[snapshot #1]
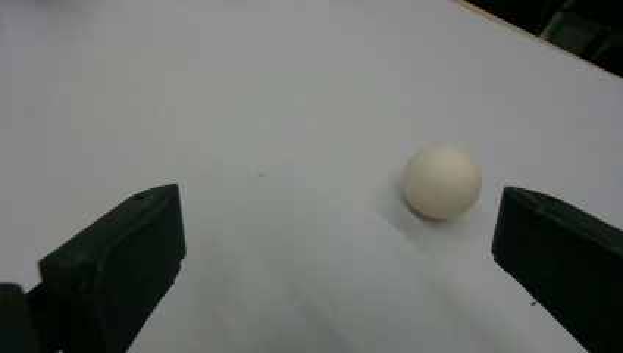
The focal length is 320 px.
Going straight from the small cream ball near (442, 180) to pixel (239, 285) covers 11 cm.
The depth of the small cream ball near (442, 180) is 16 cm.
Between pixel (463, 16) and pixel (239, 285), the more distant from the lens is pixel (463, 16).
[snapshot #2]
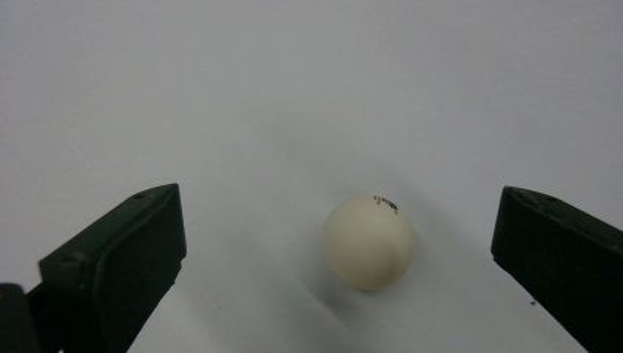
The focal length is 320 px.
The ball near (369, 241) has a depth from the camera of 13 cm.
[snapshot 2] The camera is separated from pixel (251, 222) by 16 cm.
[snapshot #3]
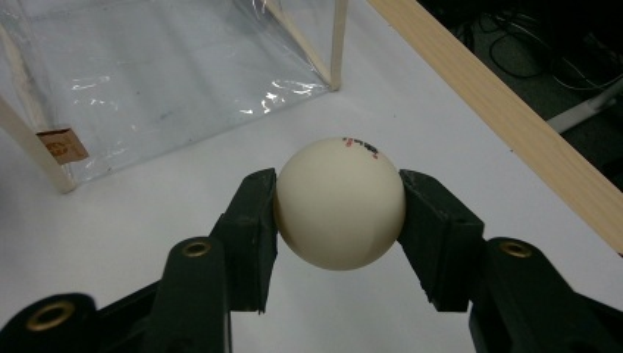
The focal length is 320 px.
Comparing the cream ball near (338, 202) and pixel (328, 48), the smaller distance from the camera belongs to the cream ball near (338, 202).
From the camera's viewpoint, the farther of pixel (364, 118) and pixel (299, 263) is pixel (364, 118).
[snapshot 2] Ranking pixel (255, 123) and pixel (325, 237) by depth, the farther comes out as pixel (255, 123).
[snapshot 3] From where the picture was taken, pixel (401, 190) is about 9 cm away.
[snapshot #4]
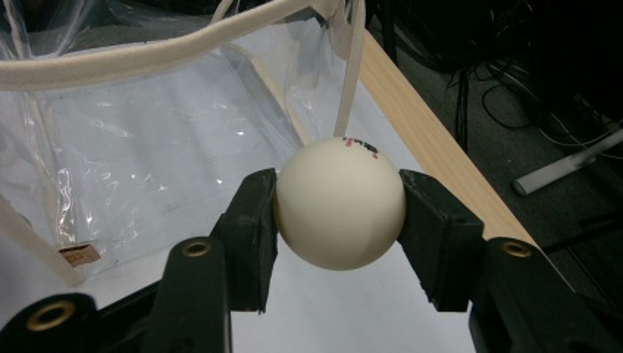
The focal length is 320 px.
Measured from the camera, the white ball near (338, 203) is 8 cm away.
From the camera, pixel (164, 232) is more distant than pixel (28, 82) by 19 cm.
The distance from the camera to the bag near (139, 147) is 33 cm.
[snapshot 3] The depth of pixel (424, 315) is 23 cm.
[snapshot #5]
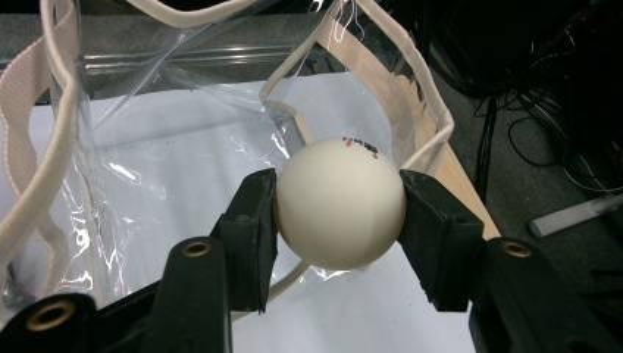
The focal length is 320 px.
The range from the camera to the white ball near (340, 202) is 8 cm.
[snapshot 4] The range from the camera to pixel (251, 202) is 8 cm.
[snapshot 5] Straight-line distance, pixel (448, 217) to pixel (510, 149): 159 cm.
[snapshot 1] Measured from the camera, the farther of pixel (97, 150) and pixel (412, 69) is pixel (412, 69).
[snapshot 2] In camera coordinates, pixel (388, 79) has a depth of 21 cm.
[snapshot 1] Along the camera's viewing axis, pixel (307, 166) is 19 cm out.
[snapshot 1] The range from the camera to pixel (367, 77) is 26 cm.
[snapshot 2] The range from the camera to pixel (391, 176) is 18 cm.
